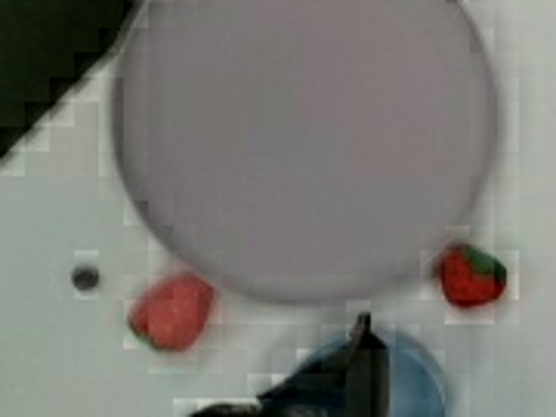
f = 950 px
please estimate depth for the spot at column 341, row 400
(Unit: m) About 0.128 m from the camera.
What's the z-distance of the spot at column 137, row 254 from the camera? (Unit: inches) It's about 23.4 in away.
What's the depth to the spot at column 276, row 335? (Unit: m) The spot at column 276, row 335 sits about 0.588 m away.
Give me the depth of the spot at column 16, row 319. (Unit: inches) Roughly 23.8 in from the viewpoint.
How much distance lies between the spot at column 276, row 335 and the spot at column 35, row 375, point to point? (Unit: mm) ~146 mm
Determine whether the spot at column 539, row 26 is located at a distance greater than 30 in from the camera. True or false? false
